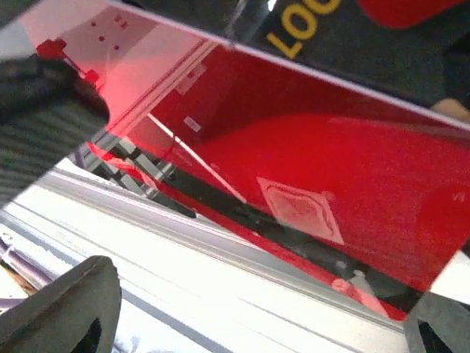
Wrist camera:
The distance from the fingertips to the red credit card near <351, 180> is 2.1 in.
